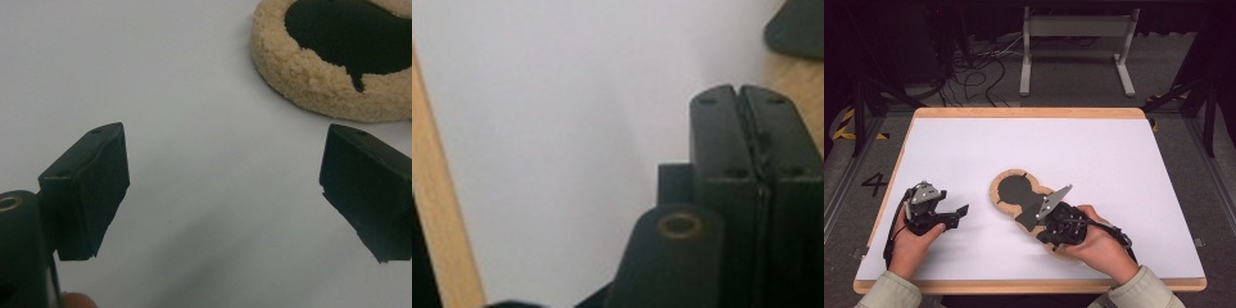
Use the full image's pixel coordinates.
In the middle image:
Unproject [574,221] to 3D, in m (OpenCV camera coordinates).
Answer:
(-0.012, 0.019, 0.168)

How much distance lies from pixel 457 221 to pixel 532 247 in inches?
0.98

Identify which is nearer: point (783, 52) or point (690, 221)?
point (690, 221)

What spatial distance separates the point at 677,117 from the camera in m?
0.166

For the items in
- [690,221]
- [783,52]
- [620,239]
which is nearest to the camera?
[690,221]

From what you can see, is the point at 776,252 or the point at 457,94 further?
the point at 457,94

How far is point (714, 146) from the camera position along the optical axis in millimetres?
86

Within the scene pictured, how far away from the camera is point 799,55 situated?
0.128m

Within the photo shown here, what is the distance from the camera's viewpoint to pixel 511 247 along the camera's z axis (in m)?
0.170

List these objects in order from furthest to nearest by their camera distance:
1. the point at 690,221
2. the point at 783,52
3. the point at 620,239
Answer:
the point at 620,239 → the point at 783,52 → the point at 690,221

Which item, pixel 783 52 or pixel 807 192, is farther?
pixel 783 52

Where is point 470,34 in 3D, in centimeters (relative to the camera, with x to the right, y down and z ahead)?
(-4.6, -3.8, 18.2)

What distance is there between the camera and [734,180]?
7.7cm

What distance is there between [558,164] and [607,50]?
0.123 feet

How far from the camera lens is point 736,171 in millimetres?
80

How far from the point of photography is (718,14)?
6.58 inches

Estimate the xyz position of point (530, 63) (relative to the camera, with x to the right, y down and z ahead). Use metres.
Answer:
(-0.027, -0.028, 0.177)

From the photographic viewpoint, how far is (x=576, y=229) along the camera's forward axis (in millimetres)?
167

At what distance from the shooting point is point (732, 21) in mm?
166

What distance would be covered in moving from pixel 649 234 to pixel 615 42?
4.35 inches

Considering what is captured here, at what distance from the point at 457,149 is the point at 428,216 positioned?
0.84 inches

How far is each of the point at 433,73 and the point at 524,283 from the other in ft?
0.231
